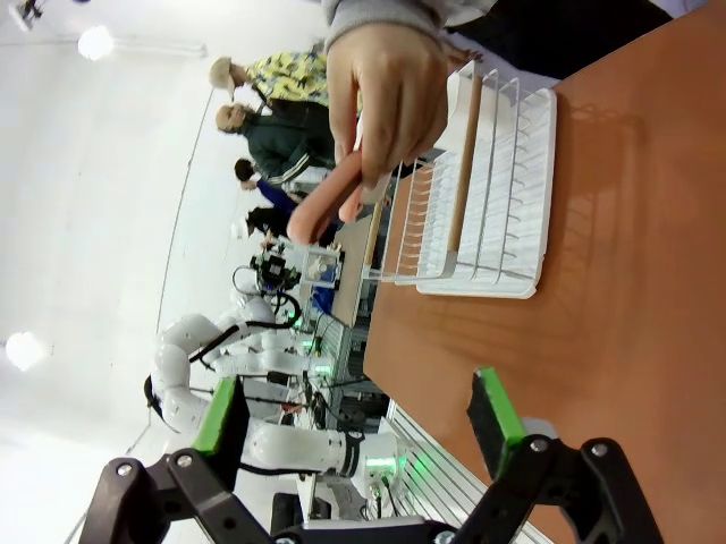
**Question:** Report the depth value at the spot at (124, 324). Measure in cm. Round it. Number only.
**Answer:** 446

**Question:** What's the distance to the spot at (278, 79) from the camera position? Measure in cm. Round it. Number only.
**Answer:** 192

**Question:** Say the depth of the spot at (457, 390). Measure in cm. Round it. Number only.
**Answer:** 67

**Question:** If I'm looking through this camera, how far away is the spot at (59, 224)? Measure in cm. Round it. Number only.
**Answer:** 410

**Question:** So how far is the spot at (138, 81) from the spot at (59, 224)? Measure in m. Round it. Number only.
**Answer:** 2.12

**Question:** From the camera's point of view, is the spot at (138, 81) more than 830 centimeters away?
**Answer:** no

